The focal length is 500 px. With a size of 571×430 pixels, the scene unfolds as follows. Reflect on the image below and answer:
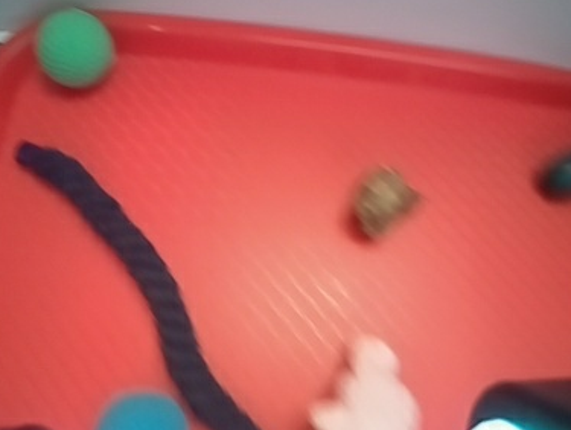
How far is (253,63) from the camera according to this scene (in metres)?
0.294

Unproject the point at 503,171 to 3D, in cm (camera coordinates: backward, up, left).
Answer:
(-29.0, 2.5, -12.5)

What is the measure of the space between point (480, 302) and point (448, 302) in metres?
0.018

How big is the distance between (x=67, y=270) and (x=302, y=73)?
169 millimetres

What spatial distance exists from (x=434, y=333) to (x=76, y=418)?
0.182m

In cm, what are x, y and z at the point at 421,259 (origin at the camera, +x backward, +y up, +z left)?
(-26.8, -2.4, -7.3)

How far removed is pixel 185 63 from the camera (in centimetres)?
29.1

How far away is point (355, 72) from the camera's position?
29.7 cm

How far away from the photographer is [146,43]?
0.939 ft

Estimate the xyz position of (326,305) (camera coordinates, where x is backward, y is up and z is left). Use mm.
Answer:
(-256, -46, -21)

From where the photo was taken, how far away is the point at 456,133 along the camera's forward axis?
0.294 metres

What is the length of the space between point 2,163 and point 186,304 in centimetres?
12.5

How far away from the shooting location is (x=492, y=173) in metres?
0.289

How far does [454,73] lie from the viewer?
29.6cm

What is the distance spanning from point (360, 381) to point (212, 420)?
0.070 m

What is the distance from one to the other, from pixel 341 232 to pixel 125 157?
122 mm

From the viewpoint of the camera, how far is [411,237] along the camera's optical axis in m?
0.272

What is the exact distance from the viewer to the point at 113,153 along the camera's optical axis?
0.271m
